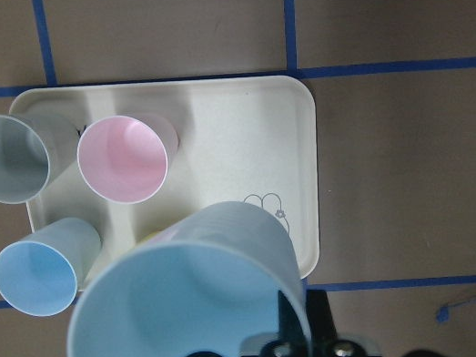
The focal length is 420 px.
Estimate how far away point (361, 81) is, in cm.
42.0
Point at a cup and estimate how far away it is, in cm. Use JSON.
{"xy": [41, 270], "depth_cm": 42.0}
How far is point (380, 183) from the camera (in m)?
0.447
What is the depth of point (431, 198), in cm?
45.1
